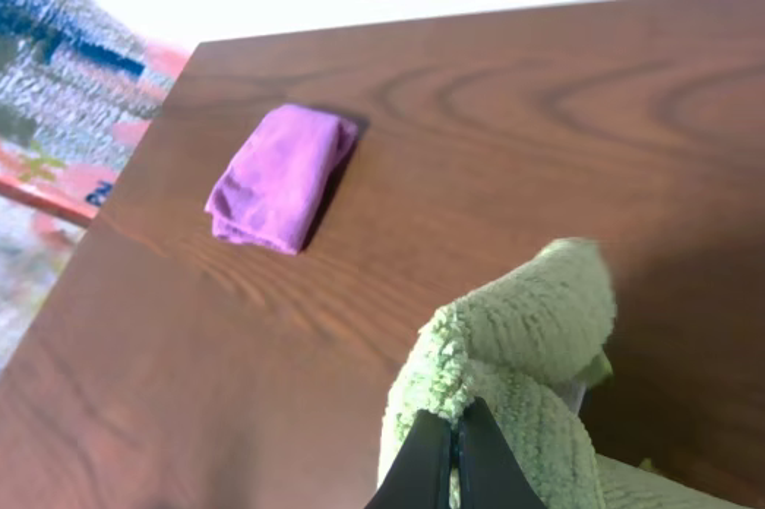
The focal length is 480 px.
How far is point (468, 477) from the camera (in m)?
0.065
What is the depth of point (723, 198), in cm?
28.5
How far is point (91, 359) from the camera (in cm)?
59.7
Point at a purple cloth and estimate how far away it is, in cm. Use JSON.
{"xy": [265, 196], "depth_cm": 47.2}
